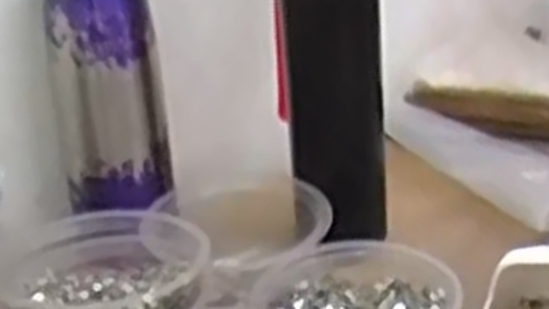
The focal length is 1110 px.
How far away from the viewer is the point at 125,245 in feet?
2.214

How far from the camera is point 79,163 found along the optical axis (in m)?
0.733

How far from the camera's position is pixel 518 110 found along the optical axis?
0.871 m

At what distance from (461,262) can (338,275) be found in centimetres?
11.4

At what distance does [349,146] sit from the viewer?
2.390 feet

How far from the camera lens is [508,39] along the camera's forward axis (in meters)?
0.979

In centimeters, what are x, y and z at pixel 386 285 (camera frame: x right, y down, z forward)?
(6.7, 7.9, 66.3)

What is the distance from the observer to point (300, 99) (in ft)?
2.373

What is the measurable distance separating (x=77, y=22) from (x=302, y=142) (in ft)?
0.518

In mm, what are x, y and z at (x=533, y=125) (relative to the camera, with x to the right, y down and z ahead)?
(206, -24, 868)

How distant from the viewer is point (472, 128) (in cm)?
85.0

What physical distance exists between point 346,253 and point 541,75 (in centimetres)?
35.9

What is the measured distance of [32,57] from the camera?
732 millimetres

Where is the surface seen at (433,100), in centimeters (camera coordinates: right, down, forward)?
(12.9, -4.4, 89.5)

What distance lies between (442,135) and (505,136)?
5.2 cm

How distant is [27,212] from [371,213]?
22.9 centimetres

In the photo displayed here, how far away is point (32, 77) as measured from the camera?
2.417 ft
